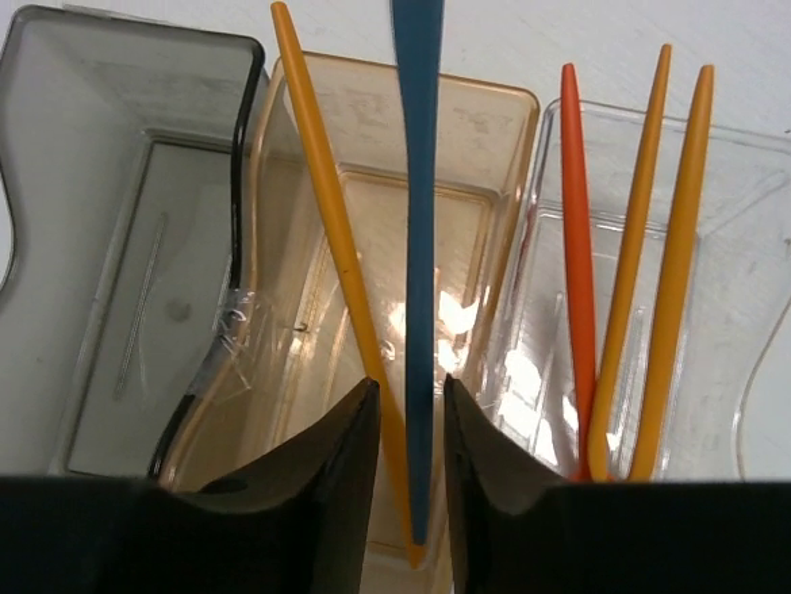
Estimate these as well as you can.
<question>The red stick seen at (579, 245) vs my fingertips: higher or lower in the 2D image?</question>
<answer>higher</answer>
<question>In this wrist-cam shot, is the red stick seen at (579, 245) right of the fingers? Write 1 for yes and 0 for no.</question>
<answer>1</answer>
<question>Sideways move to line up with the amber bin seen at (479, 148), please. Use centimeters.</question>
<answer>right: 2.2 cm</answer>
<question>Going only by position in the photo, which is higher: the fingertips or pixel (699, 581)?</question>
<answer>the fingertips</answer>
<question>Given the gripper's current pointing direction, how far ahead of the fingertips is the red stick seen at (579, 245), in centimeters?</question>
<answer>4.1 cm</answer>
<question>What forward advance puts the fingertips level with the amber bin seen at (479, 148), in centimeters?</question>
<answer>8.3 cm</answer>
